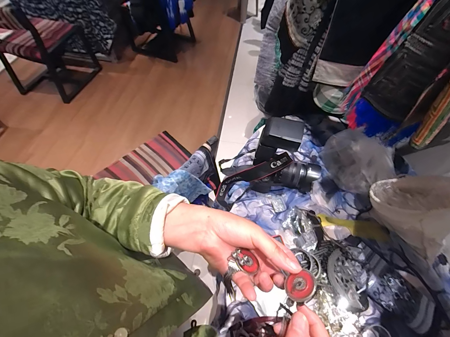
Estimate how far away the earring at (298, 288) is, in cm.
22.8
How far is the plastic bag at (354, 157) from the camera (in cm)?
71.1
